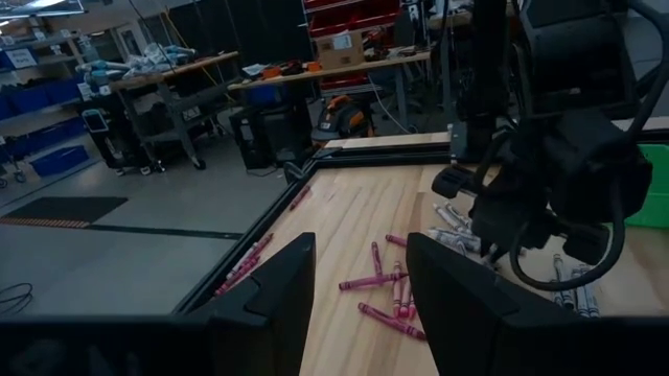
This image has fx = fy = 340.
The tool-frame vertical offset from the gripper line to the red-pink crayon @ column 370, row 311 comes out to 21.3 cm down.
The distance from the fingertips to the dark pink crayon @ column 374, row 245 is 40.0 cm.
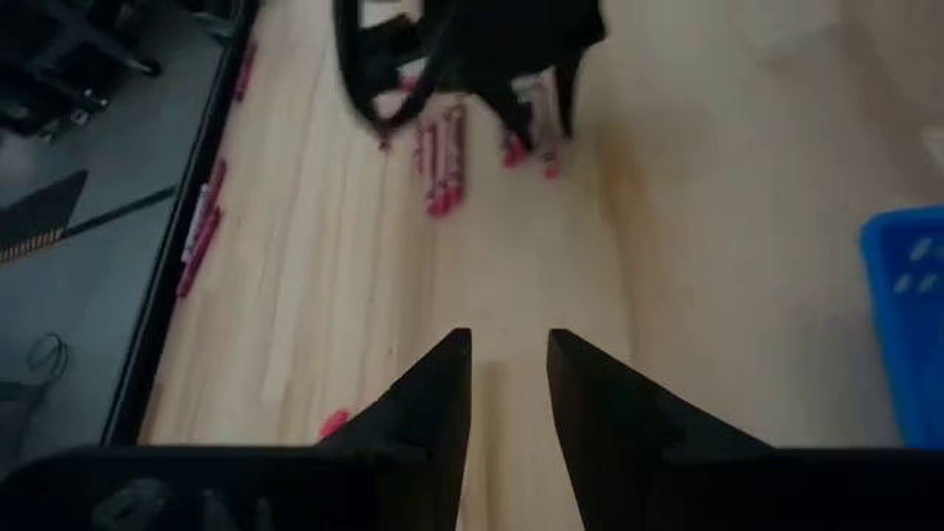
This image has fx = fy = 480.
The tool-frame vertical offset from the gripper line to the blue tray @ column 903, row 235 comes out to 1.2 cm up.
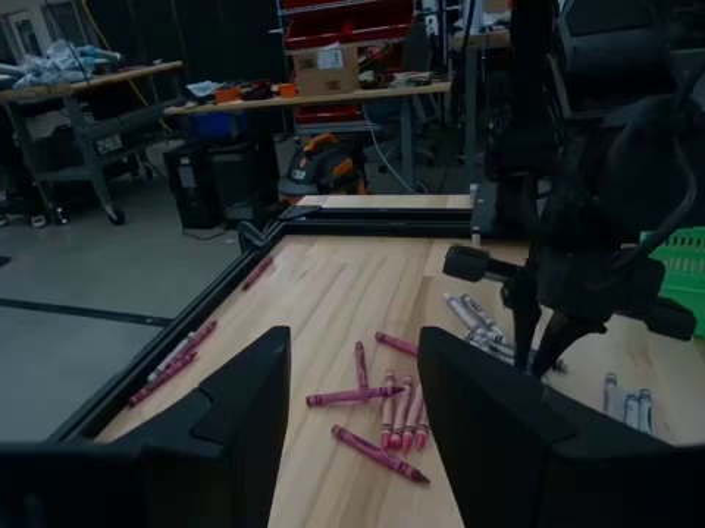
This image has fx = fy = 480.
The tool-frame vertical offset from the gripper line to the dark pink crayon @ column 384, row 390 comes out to 20.0 cm down.
